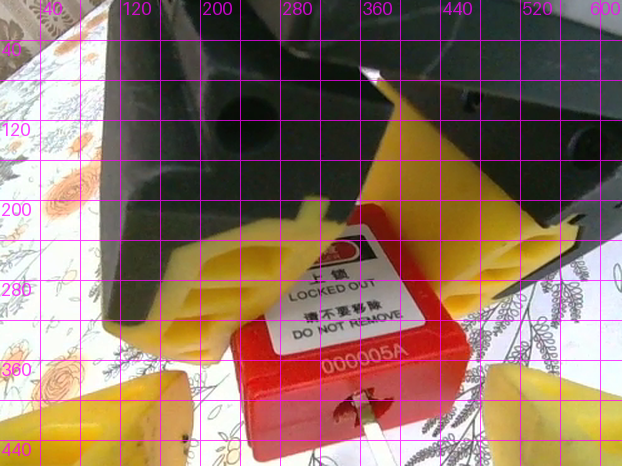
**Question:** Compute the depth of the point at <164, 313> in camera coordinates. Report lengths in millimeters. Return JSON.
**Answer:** {"estimate_mm": 70}

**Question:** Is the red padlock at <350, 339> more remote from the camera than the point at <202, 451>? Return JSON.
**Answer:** {"estimate": false}

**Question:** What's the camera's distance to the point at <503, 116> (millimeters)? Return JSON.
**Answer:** {"estimate_mm": 80}

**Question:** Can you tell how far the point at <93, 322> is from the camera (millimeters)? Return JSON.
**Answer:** {"estimate_mm": 239}

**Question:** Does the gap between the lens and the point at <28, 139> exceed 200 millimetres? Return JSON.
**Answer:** {"estimate": true}

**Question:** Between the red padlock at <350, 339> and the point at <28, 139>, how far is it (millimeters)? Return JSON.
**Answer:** {"estimate_mm": 402}

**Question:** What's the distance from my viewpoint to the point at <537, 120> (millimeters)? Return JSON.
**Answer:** {"estimate_mm": 75}

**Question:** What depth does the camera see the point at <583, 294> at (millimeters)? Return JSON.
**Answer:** {"estimate_mm": 160}

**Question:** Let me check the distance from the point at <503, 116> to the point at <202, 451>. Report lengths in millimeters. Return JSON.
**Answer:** {"estimate_mm": 155}

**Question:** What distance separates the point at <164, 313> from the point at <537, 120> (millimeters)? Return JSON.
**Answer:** {"estimate_mm": 63}

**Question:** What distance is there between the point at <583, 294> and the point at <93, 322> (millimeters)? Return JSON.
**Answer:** {"estimate_mm": 212}

